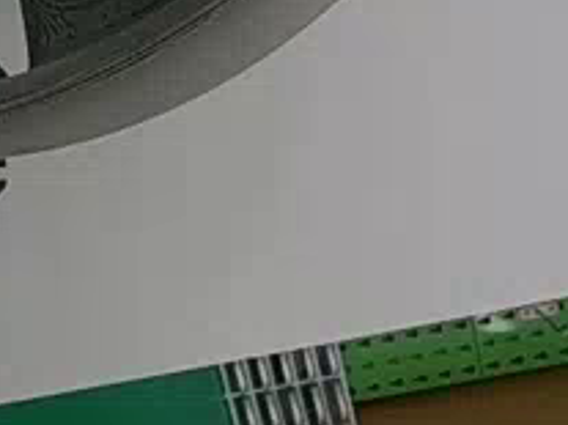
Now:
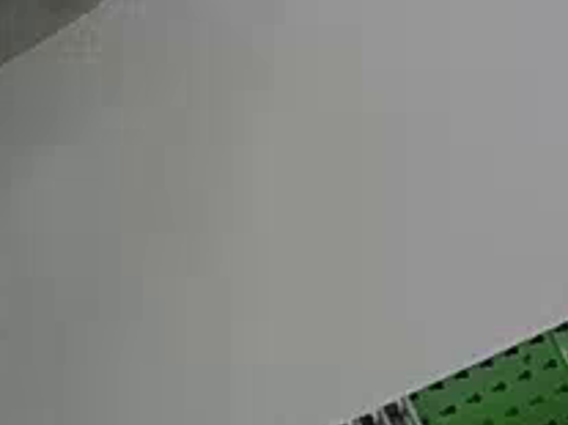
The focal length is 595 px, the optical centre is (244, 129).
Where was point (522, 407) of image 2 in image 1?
[427, 354]
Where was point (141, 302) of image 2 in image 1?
[161, 242]
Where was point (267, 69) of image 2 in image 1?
[289, 101]
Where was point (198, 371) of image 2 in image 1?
[191, 296]
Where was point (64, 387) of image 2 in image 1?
[94, 287]
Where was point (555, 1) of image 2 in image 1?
[506, 103]
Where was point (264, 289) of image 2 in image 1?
[250, 253]
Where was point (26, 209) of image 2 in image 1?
[91, 159]
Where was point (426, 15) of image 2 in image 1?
[413, 90]
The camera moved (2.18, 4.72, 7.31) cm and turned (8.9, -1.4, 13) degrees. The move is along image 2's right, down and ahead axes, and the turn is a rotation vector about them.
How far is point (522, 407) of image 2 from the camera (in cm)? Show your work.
Match in image 1: (427, 354)
Lens distortion: small
With the camera's turn undone = (427, 354) rotated by (-8.9, 1.4, -13) degrees = (517, 415)
Parallax in y = 415 − 407 = 8 px, too small to triangulate
Depth by eye ≈ 106.9 cm
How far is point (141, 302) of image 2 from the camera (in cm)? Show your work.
Match in image 1: (161, 242)
Lens distortion: small
With the camera's turn undone = (161, 242) rotated by (-8.9, 1.4, -13) degrees = (212, 355)
Parallax in x = 212 − 141 = 71 px
Pixels from centre = 212 − 244 = -32 px
Depth = (focal length × move right − pixels from centre × move ahead) ÷ parallax = (595 × 2.18 − (-32) × 7.31) ÷ 71 = (1297.1 − (-233.92)) ÷ 71 = 1531.02 ÷ 71 = 21.6 cm
